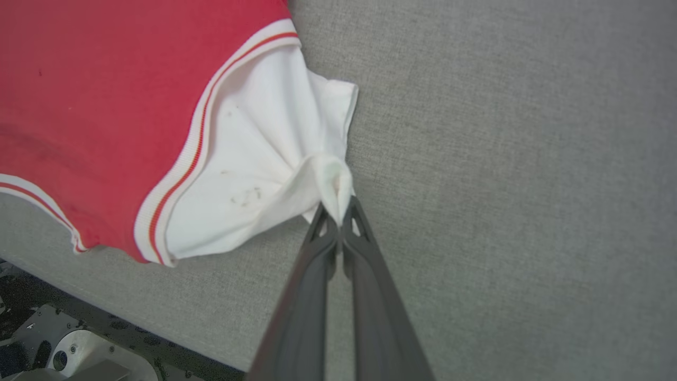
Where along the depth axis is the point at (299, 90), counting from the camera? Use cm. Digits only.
13.5

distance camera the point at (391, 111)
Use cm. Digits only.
15.1

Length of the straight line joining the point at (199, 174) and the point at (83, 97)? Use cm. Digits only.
9.9

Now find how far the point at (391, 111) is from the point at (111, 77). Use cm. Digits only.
17.2

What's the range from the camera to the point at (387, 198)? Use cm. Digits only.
14.4

